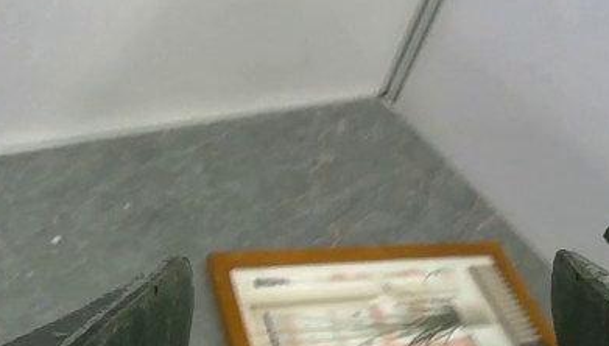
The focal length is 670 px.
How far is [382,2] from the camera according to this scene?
1.098 meters

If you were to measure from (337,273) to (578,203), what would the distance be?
15.86 inches

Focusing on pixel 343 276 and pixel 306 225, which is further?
pixel 306 225

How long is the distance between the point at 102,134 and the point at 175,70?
13.2 cm

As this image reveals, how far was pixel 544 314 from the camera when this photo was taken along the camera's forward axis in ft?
3.006

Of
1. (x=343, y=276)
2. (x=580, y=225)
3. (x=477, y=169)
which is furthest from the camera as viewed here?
(x=477, y=169)

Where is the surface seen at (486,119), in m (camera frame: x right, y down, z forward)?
(0.307, -0.090, 1.104)

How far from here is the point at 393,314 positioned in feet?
2.739

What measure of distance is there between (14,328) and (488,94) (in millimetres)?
766

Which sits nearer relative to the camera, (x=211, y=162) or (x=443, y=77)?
(x=211, y=162)

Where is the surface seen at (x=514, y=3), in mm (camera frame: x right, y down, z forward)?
(329, -263, 1023)

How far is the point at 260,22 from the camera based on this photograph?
992 millimetres

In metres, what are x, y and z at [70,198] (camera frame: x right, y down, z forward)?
(-0.275, 0.031, 0.835)

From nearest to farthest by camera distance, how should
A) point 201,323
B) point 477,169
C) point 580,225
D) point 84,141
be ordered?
point 201,323
point 84,141
point 580,225
point 477,169

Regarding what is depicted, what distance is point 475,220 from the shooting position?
103.7cm

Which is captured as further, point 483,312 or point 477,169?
point 477,169

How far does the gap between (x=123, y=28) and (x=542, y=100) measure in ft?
2.005

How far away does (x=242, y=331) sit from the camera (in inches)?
29.47

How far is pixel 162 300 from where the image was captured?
0.131 meters

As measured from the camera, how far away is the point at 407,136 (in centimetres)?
115.9

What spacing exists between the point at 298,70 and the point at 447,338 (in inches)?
19.63

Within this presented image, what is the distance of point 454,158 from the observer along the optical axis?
116.7cm

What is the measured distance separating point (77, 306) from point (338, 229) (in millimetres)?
353
